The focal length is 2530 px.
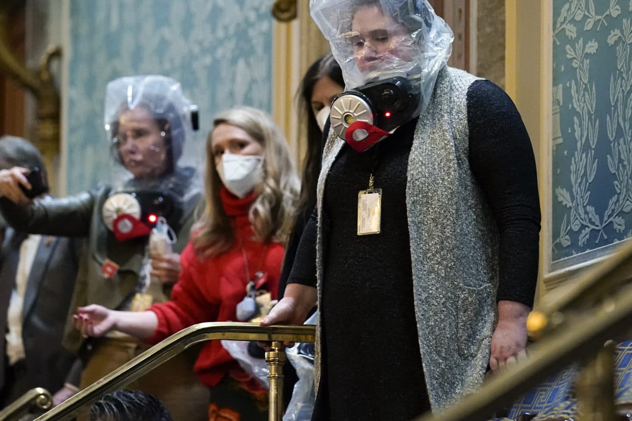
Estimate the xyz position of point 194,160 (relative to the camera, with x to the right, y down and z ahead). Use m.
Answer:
(-0.42, -0.17, 8.83)

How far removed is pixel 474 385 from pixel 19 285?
4860 millimetres

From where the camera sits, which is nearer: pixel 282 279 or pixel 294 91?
pixel 282 279

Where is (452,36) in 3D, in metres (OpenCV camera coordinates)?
(0.31, -0.39, 5.65)

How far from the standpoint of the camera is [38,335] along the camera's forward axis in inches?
370

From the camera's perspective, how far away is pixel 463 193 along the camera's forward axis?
17.4 feet

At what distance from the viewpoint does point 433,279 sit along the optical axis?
5.17 meters

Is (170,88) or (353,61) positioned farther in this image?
(170,88)

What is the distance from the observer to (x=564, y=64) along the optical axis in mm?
7019

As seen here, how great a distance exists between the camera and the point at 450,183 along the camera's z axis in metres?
5.26

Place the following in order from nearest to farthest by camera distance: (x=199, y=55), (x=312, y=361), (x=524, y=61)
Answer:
(x=312, y=361)
(x=524, y=61)
(x=199, y=55)

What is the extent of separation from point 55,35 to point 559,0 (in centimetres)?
781

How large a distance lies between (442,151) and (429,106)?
198 millimetres

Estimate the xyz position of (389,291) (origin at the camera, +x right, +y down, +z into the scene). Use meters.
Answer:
(0.15, 0.17, 5.24)

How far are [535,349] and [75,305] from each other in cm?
597

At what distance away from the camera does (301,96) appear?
676 centimetres

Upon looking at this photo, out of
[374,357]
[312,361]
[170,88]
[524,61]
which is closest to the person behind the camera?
[374,357]

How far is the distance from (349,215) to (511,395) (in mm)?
2524

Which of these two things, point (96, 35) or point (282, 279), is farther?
point (96, 35)

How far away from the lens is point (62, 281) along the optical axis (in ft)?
30.7

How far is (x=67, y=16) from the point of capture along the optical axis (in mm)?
14435

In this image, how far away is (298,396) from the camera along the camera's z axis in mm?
6205

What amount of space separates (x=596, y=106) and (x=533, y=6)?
0.82 m
